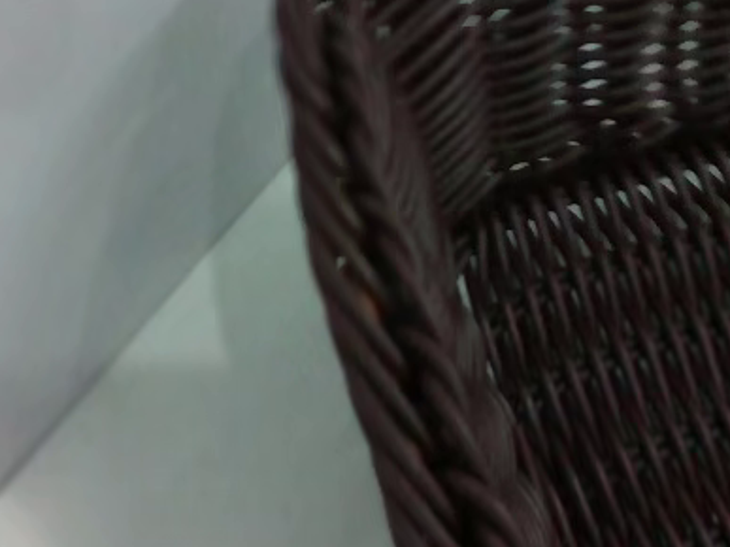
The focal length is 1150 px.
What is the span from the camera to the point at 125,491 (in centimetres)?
31.2

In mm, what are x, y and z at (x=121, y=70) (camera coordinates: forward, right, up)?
(244, -52, 44)

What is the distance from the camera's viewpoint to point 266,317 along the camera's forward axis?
331mm

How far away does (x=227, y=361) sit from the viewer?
32.5 cm

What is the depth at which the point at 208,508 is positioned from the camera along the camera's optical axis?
12.38 inches

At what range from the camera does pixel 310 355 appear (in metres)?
0.33

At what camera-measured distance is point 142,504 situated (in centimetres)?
31.2

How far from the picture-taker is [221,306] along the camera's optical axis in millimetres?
329

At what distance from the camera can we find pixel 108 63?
0.24 meters

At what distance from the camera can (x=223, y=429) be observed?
0.32m

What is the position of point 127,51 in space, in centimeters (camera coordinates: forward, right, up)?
(24.1, -5.1, 4.7)

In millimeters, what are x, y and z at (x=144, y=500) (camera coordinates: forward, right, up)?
(312, -60, -62)

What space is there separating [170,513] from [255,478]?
2.5 cm
